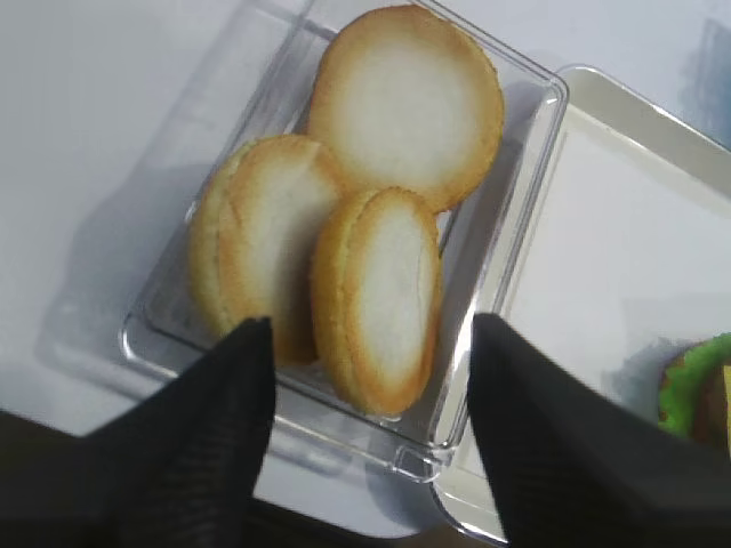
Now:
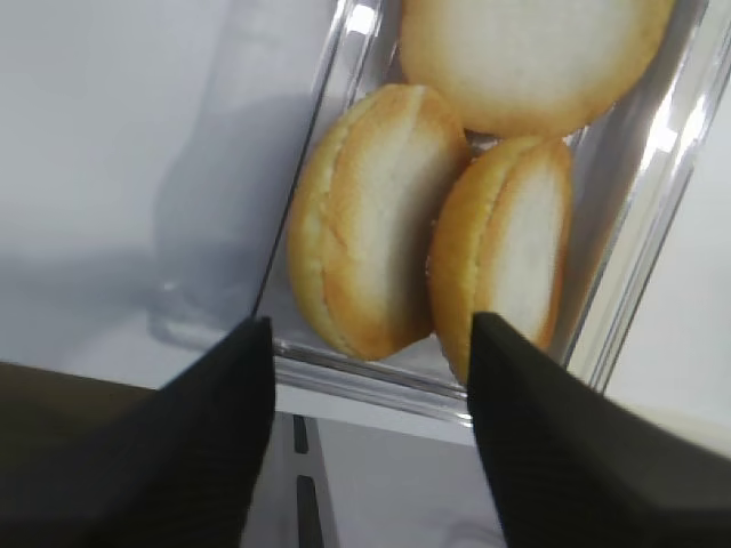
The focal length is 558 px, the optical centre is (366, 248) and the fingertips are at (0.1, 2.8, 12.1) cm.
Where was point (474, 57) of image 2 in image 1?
[362, 143]
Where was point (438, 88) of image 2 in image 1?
[332, 151]
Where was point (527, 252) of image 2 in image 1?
[396, 275]
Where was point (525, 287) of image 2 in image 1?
[395, 306]
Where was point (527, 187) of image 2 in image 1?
[394, 215]
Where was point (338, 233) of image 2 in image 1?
[236, 211]
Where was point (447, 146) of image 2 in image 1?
[336, 199]
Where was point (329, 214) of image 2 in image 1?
[231, 192]
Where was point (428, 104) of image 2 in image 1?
[323, 157]
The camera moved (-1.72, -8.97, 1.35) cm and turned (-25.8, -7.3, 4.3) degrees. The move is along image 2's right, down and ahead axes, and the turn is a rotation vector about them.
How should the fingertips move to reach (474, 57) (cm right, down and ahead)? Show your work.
Same point in image 1: (362, 143)
Lens distortion: small
Without the rotation = (362, 143) rotated by (25.8, 7.3, -4.3) degrees = (421, -169)
Parallax in y = -169 - 57 = -226 px
Pixels from centre = -169 - 248 = -417 px
Depth = (focal length * move down - pixels from centre * move ahead) / parallax = (558 * (-8.97) - (-417) * 1.35) / (-226) = (-5005.26 - (-562.95)) / (-226) = -4442.31 / (-226) = 19.7 cm
Right of the camera = (x - centre x) * depth / focal length = (474 - 366) * 19.7 / 558 = 3.8 cm
Down from the camera = (y - centre y) * depth / focal length = (57 - 248) * 19.7 / 558 = -6.7 cm
From the fingertips = (right, down, depth) - fingertips = (3.8, -6.7, 19.7) - (0.1, 2.8, 12.1) = (3.7, -9.5, 7.6) cm
Would closing now pinch that exact spot? no
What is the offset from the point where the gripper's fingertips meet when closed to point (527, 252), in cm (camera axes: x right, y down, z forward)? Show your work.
Same point in image 1: (396, 275)
Lens distortion: small
Without the rotation = (396, 275) rotated by (25.8, 7.3, -4.3) degrees = (467, 3)
Parallax in y = 3 - 252 = -249 px
Pixels from centre = 3 - 248 = -245 px
Depth = (focal length * move down - pixels from centre * move ahead) / parallax = (558 * (-8.97) - (-245) * 1.35) / (-249) = (-5005.26 - (-330.75)) / (-249) = -4674.51 / (-249) = 18.8 cm
Right of the camera = (x - centre x) * depth / focal length = (527 - 366) * 18.8 / 558 = 5.4 cm
Down from the camera = (y - centre y) * depth / focal length = (252 - 248) * 18.8 / 558 = 0.1 cm
From the fingertips = (right, down, depth) - fingertips = (5.4, 0.1, 18.8) - (0.1, 2.8, 12.1) = (5.3, -2.7, 6.7) cm
Would closing now pinch that exact spot? no
